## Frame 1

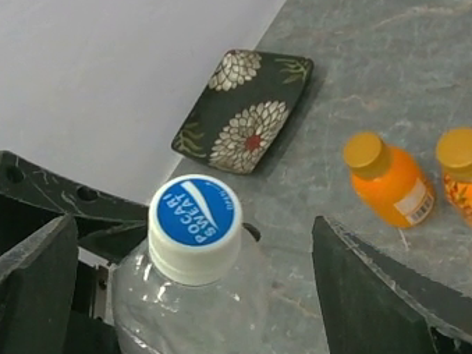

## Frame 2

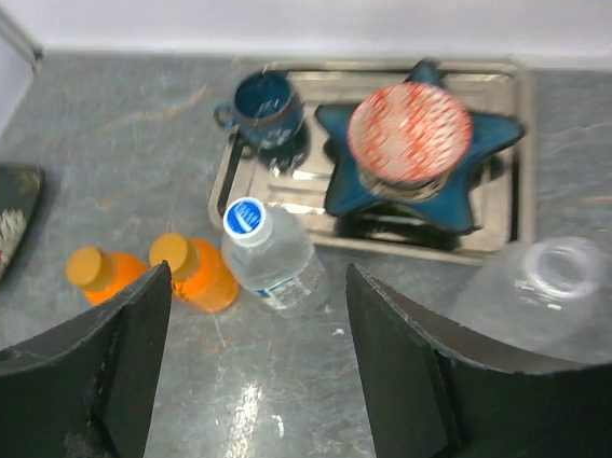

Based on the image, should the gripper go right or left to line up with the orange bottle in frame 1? right
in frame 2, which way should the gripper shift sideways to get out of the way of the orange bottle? right
